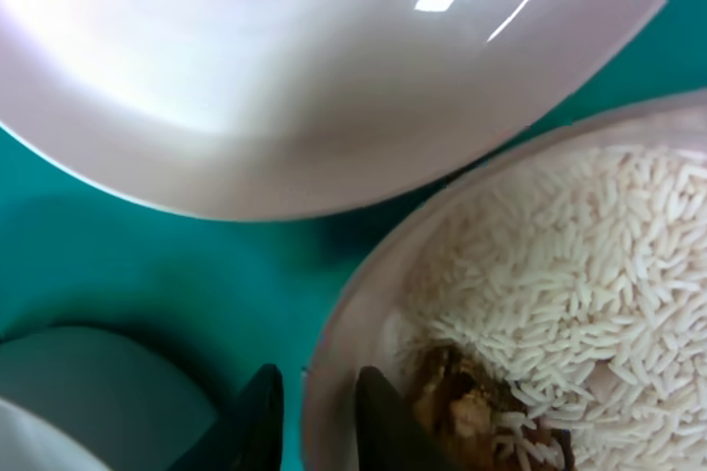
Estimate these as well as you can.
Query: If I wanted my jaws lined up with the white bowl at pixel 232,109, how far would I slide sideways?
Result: Left 0.022 metres.
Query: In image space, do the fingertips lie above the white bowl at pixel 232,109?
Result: No.
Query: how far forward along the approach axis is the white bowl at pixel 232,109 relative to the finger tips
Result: 0.042 metres.
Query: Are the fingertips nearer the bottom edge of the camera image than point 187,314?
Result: Yes.
